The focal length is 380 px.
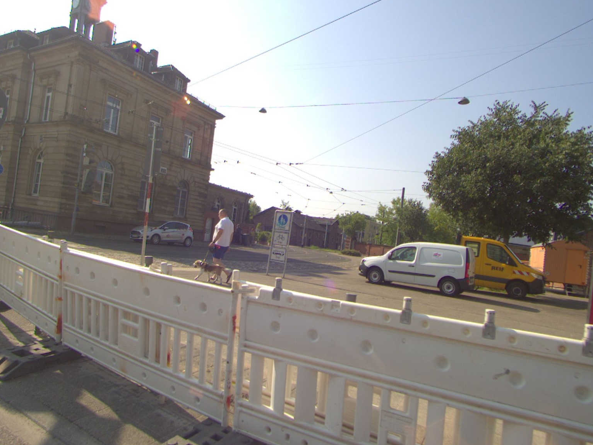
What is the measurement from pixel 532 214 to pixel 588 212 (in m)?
2.08

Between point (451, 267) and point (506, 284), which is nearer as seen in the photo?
point (451, 267)

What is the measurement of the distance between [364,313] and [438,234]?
213ft

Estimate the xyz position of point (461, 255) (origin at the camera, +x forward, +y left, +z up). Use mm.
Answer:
(13824, -5780, -1111)

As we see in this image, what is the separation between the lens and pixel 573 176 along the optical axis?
17.9 m

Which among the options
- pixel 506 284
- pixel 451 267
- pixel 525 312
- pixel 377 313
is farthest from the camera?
pixel 506 284

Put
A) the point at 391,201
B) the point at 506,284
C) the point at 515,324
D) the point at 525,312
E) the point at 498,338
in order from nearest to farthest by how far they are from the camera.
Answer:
1. the point at 498,338
2. the point at 515,324
3. the point at 525,312
4. the point at 506,284
5. the point at 391,201

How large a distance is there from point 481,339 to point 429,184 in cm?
1621

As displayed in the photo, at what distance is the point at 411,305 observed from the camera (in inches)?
396

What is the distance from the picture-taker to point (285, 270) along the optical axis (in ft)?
55.5

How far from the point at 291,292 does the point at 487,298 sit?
9269 mm

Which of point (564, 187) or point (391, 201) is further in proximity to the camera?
point (391, 201)

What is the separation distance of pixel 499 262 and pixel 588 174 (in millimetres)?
4848

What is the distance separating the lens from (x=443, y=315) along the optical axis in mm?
9151

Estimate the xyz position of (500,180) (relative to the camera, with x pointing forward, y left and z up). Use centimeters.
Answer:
(2125, -1084, 213)

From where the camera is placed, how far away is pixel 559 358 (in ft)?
20.2

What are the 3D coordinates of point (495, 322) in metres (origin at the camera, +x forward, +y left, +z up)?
(8.94, -4.49, -2.19)

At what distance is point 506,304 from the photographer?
13.4 meters

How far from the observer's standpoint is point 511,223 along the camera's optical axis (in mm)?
18917

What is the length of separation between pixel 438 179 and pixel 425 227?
2585 cm

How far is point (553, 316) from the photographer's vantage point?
11.9m

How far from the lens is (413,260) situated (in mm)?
14560

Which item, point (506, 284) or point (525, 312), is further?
point (506, 284)
